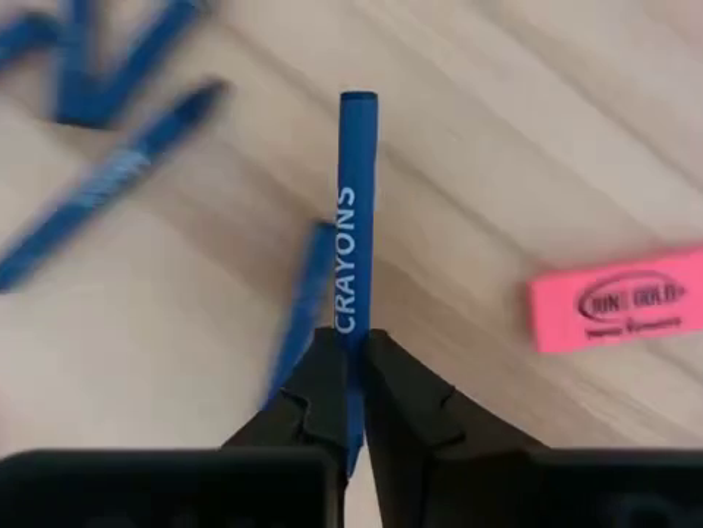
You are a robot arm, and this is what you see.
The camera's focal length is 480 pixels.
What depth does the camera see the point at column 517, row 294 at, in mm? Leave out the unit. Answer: 129
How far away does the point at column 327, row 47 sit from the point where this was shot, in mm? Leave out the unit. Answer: 118
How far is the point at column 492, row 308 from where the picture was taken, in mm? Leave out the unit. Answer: 130
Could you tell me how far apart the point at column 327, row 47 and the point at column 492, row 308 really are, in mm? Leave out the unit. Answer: 79
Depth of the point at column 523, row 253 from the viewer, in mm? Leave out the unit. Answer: 127
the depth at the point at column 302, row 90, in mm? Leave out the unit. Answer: 120
